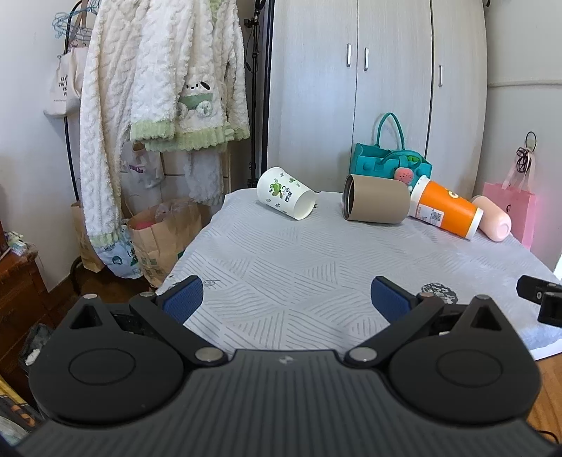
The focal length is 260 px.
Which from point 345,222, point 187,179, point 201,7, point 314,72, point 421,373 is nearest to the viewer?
point 421,373

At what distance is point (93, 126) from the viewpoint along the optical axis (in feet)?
1.974

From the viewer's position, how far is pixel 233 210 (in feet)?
1.410

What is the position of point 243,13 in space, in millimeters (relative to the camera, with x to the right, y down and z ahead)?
(-206, -1047, 1033)

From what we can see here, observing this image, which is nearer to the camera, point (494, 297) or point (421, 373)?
point (421, 373)

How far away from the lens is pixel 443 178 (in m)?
1.078

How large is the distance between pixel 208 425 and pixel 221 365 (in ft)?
0.067

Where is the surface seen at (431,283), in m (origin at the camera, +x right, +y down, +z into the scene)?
(0.179, 0.080, 0.274)

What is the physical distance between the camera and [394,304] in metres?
0.110

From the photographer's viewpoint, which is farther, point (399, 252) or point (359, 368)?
point (399, 252)

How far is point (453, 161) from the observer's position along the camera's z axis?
1.042 m

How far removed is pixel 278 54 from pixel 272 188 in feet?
2.434

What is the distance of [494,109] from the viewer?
2.931ft

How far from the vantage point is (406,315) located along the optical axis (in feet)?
0.249

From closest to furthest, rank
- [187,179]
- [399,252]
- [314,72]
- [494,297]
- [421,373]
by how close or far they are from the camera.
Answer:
[421,373]
[494,297]
[399,252]
[314,72]
[187,179]

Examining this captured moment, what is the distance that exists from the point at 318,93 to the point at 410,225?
28.51 inches

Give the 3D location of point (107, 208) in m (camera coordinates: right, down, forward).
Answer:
(-0.572, -0.028, 0.709)

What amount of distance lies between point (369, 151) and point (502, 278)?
2.495ft

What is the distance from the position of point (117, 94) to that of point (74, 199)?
28.62 inches

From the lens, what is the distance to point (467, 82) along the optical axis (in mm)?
885

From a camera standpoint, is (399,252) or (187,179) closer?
(399,252)

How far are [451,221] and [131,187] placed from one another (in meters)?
1.384

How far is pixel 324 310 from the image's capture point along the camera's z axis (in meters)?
0.234
